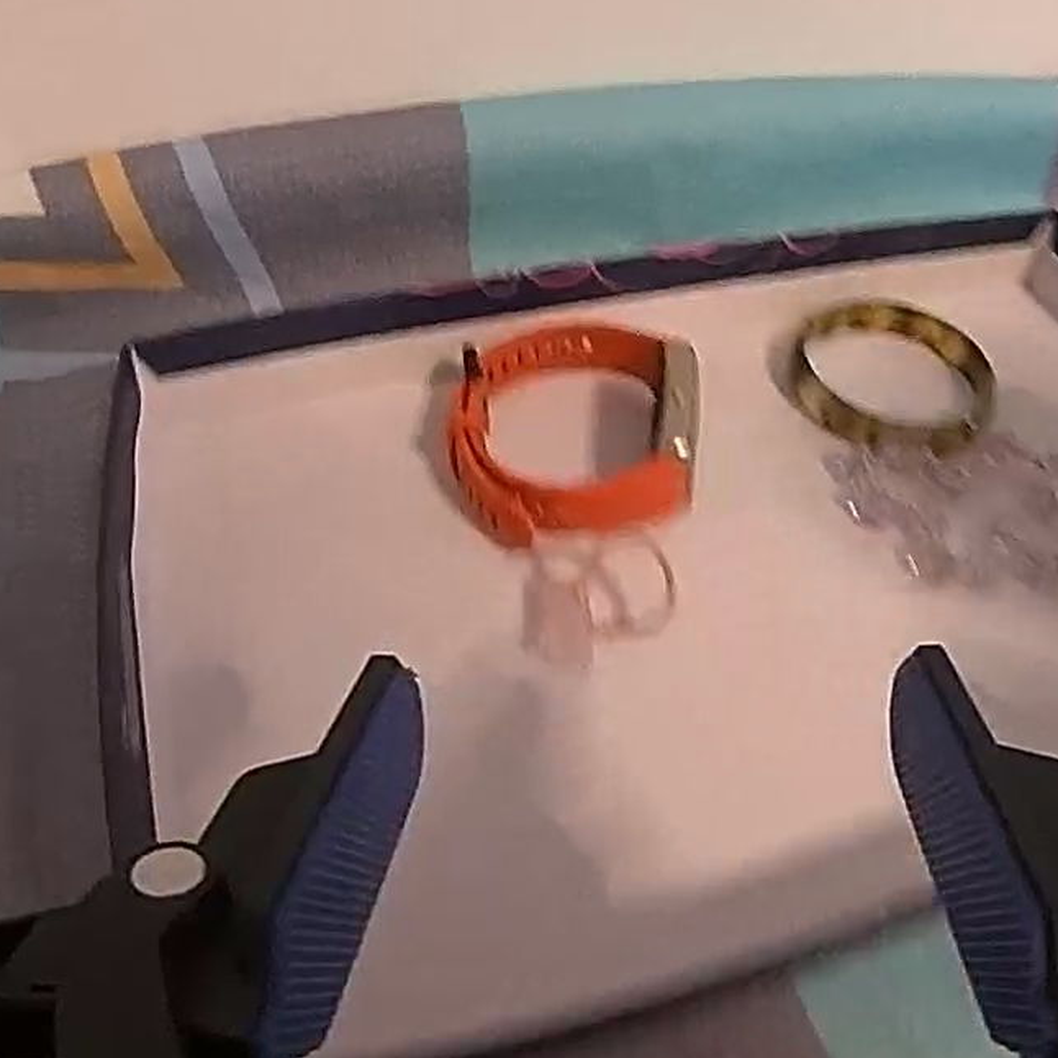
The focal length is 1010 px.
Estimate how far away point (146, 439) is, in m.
0.232
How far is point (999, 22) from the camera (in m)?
0.376
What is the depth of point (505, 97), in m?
0.323
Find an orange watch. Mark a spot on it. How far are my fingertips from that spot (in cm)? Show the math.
Where the fingertips would meet: at (651, 679), depth ≈ 13.1 cm
Orange watch: at (521, 510), depth ≈ 22.2 cm
Forward = object depth − fingertip depth = 22.2 − 13.1 = 9.1 cm
Right of the fingertips ≈ -2.9 cm
Down from the fingertips ≈ -1.4 cm
Distance = √(forward² + right² + down²) = √(9.1² + (-2.9)² + (-1.4)²) = 9.7 cm
